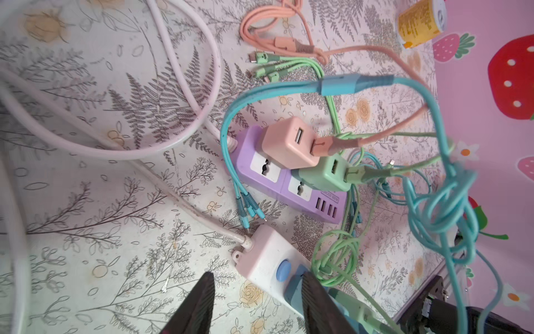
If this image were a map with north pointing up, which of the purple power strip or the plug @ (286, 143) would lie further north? the plug
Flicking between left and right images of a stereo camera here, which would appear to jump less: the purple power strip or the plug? the purple power strip
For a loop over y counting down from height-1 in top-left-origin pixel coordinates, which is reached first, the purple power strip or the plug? the purple power strip
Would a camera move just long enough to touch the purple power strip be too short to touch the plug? no
